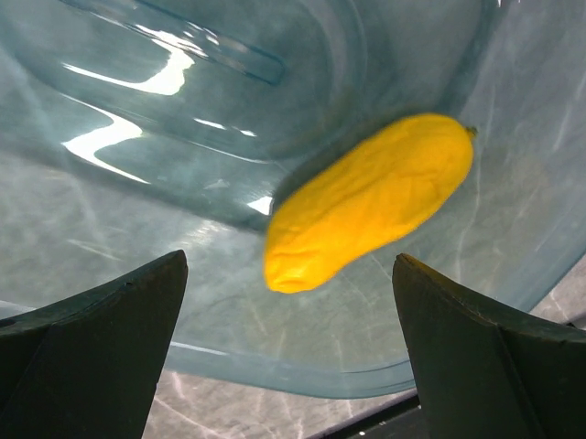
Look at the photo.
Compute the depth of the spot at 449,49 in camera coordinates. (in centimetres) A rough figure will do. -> 18cm
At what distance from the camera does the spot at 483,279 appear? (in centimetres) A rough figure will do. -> 25cm
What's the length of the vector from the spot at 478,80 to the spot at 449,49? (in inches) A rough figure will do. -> 1in
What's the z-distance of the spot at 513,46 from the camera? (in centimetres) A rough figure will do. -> 18cm
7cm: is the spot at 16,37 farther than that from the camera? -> Yes
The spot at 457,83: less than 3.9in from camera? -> No
